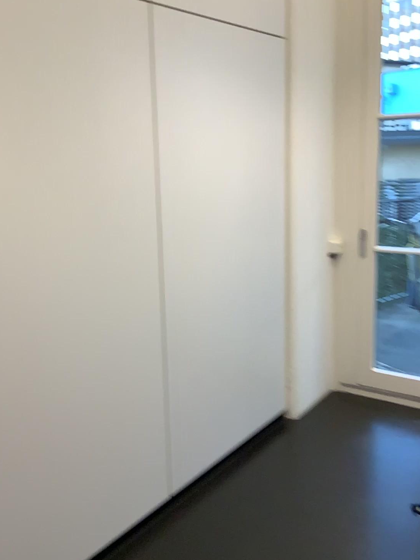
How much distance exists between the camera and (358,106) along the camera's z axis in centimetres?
361

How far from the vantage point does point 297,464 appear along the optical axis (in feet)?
10.2

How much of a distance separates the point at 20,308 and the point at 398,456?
6.98ft

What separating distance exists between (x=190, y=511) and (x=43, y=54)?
6.48 feet

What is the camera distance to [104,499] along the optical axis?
8.10 feet

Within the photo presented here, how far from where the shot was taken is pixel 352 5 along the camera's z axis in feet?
11.5

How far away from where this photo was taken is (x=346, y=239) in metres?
3.76

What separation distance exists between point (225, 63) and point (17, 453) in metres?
1.91

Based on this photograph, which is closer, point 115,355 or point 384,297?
point 115,355

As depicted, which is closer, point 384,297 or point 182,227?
point 182,227

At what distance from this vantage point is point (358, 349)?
3.93 m

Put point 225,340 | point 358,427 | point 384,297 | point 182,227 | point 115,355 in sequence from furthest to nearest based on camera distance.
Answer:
point 384,297
point 358,427
point 225,340
point 182,227
point 115,355

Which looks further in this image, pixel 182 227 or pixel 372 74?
pixel 372 74

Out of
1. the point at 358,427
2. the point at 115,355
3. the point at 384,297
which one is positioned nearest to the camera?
the point at 115,355

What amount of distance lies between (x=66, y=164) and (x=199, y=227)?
848 mm

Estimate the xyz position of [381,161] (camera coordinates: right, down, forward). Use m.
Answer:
(1.25, -0.87, 4.50)

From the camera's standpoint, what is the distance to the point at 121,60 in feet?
7.45

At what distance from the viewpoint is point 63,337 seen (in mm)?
2164

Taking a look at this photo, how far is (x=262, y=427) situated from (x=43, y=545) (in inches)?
58.4

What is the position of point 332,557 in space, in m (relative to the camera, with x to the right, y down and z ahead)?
(0.47, 1.07, 2.43)

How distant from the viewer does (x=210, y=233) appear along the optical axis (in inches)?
113

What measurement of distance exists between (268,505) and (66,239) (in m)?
1.53

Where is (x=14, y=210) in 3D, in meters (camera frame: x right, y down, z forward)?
(-0.62, -0.22, 1.91)
